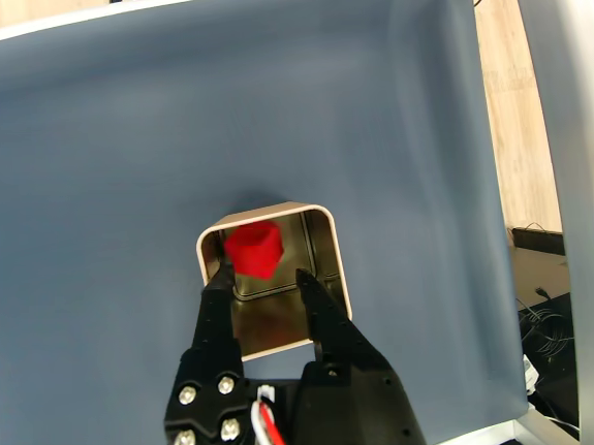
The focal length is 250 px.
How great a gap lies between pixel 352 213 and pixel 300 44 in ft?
0.497

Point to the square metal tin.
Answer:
(330, 237)

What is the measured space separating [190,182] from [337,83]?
0.506 feet

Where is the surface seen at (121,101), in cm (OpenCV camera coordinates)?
(-14.3, -9.8, 19.3)

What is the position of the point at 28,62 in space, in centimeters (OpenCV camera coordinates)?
(-19.7, -11.8, 16.4)

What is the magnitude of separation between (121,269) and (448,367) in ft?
1.002

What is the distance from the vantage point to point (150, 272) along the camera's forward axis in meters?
0.206

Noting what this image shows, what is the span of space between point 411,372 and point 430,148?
8.12 inches

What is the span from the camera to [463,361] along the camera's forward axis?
25.6cm

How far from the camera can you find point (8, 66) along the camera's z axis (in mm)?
162

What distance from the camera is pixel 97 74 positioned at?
183 millimetres

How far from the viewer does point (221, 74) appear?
202 mm

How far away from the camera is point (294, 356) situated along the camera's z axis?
22.9cm

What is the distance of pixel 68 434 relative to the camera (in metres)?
0.193

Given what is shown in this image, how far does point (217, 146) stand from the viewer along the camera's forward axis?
0.210m
